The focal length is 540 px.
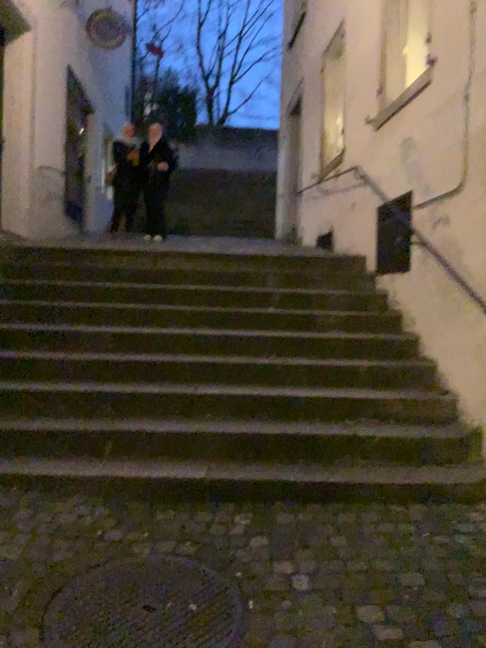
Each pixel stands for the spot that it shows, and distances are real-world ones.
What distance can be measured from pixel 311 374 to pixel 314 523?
1302 millimetres

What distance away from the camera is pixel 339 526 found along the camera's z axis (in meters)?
2.56

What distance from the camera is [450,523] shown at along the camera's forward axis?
256 cm

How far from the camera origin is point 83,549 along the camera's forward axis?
234cm

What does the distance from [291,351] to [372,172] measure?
2029mm

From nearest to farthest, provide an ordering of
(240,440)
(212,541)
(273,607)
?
(273,607) → (212,541) → (240,440)

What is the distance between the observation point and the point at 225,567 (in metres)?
2.27

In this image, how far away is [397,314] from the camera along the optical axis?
428 cm

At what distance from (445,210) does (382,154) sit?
144 cm

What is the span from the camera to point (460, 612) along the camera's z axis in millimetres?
1923

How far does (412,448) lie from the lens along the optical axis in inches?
124

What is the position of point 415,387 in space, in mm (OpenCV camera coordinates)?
(1186, 482, 3699)

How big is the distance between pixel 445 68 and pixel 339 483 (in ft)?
9.03

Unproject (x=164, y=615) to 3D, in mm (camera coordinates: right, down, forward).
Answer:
(-279, 1075, 1947)

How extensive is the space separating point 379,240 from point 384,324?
0.80 meters

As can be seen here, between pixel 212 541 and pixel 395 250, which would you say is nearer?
pixel 212 541

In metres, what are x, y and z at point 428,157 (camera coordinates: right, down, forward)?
(1.30, -1.12, 3.77)

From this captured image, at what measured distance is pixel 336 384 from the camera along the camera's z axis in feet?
12.2

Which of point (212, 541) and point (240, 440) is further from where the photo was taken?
point (240, 440)

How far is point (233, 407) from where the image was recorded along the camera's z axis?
353 centimetres

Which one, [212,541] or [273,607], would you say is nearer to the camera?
[273,607]

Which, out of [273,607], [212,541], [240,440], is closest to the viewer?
[273,607]

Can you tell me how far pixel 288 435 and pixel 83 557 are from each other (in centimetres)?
139
